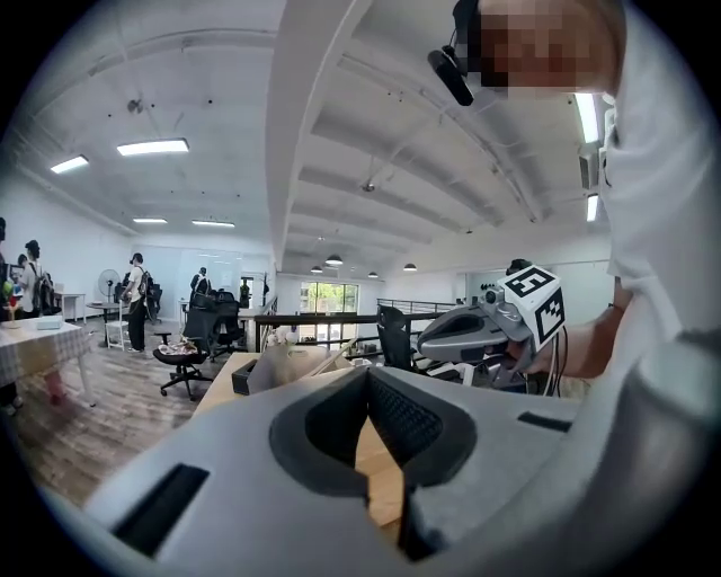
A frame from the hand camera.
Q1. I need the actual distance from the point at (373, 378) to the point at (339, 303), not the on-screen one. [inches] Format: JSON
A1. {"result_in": 225.5}

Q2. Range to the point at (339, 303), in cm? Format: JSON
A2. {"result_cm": 574.3}

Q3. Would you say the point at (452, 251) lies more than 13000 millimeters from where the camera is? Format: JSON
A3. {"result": false}

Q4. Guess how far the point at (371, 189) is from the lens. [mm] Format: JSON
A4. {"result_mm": 2357}

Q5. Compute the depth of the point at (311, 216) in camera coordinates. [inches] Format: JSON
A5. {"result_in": 180.0}

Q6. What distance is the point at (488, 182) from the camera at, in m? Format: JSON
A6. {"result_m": 2.694}

